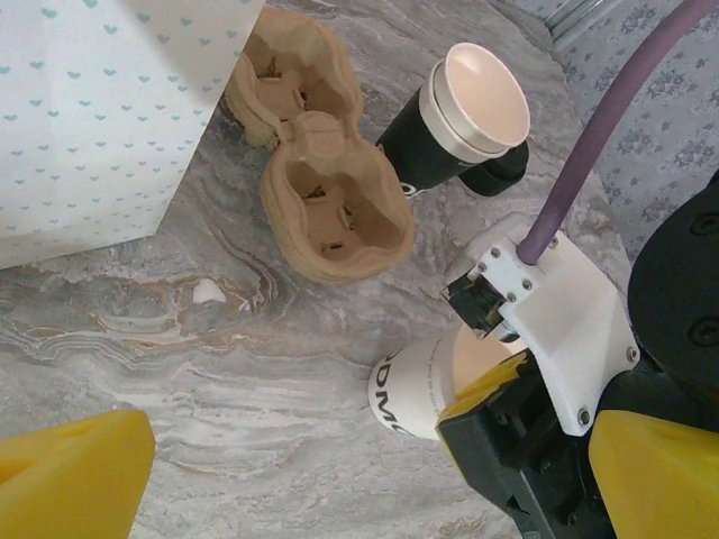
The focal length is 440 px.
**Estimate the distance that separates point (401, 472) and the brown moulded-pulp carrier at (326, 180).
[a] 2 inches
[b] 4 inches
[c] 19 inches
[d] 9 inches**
[d]

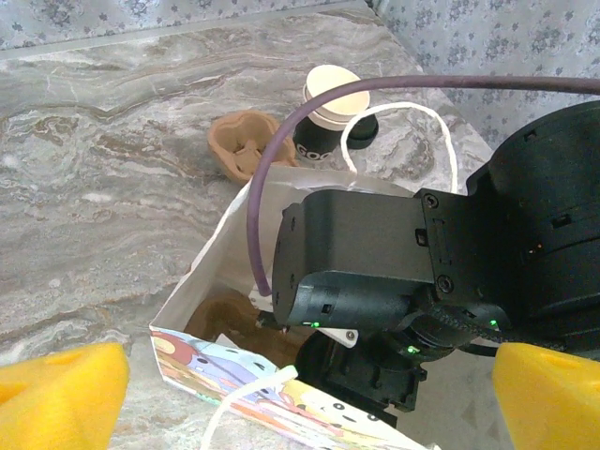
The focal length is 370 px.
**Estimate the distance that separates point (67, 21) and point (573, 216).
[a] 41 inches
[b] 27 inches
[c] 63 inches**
[b]

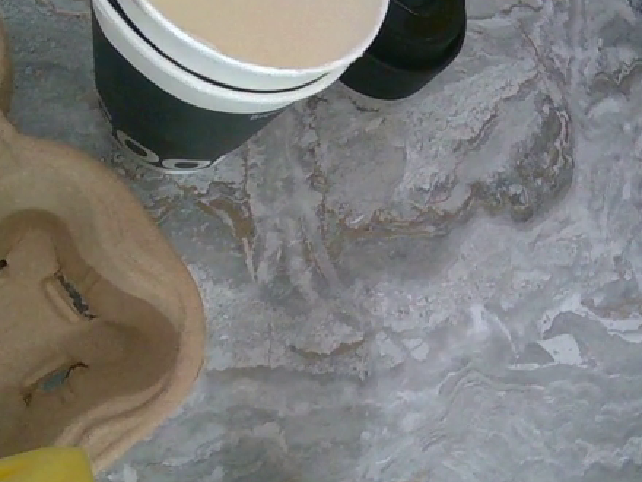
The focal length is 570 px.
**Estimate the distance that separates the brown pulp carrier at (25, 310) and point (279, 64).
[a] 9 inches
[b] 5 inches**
[b]

